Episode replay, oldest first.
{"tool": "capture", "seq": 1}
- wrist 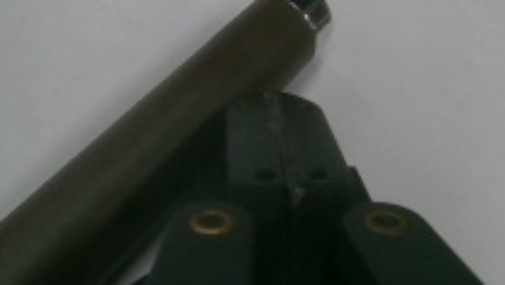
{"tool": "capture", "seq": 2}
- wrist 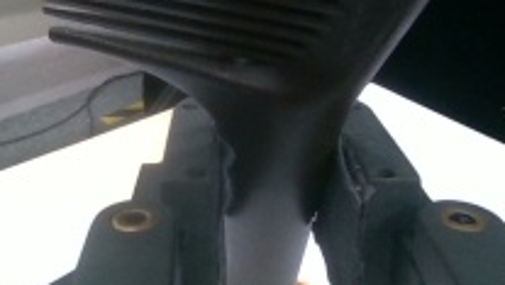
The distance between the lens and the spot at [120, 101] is one hundred eighty-two centimetres.
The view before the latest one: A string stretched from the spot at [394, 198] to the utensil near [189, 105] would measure six centimetres.
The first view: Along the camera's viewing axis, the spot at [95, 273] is eight centimetres out.
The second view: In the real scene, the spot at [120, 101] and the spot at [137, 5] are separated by one hundred eighty-one centimetres, point to point.
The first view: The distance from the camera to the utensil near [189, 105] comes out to nine centimetres.
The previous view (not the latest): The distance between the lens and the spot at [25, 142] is ten centimetres.
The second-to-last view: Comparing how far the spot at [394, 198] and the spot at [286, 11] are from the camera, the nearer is the spot at [286, 11].
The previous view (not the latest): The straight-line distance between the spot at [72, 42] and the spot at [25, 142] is three centimetres.
